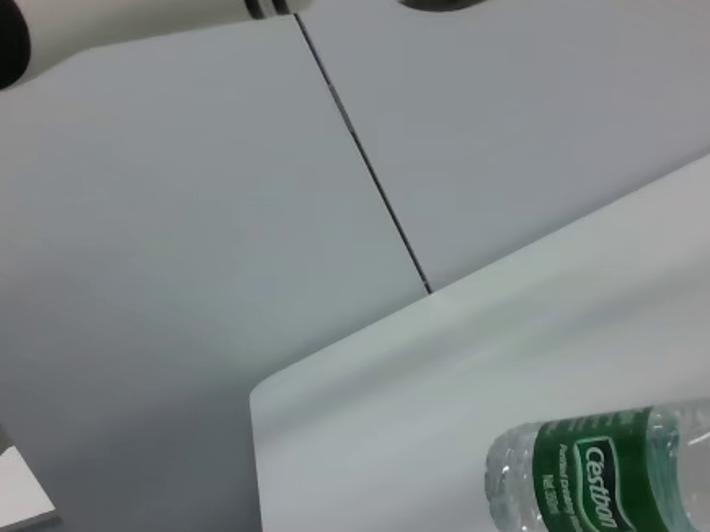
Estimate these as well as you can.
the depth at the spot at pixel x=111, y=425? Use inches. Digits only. 34.7
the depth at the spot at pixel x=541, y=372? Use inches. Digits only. 25.7
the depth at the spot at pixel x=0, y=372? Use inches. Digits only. 33.6
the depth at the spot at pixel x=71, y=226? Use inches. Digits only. 32.8
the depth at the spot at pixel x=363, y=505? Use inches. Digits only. 23.5
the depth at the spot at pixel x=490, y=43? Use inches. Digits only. 34.1
